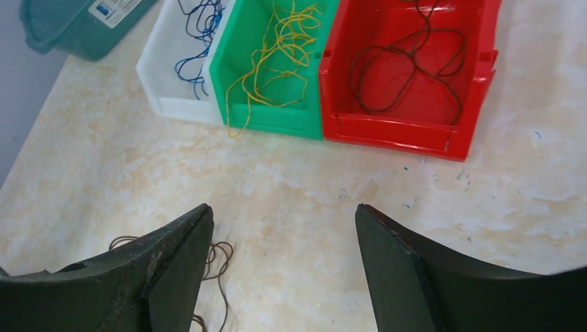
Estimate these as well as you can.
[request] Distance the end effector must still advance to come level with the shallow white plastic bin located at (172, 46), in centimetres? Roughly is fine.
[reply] Roughly 29 centimetres ahead of the tips.
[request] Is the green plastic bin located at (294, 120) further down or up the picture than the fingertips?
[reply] In the picture, the green plastic bin located at (294, 120) appears further up.
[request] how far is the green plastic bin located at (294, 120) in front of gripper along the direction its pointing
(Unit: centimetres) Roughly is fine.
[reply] The green plastic bin located at (294, 120) is 14 centimetres ahead.
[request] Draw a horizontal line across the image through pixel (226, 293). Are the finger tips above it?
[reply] Yes.
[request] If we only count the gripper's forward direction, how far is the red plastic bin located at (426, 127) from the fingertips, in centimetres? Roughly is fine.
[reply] Around 9 centimetres forward.
